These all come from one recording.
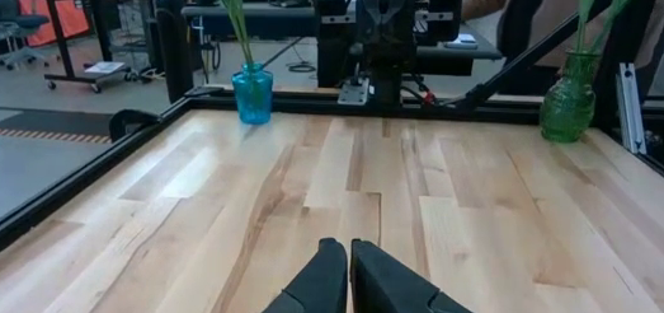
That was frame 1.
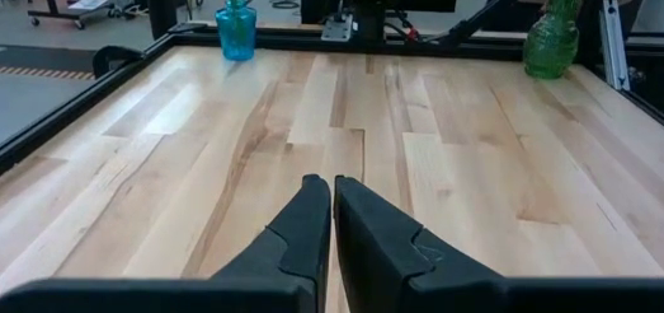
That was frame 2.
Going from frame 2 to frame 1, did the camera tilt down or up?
up
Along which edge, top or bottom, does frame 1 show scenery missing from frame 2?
top
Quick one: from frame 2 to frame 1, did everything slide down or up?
down
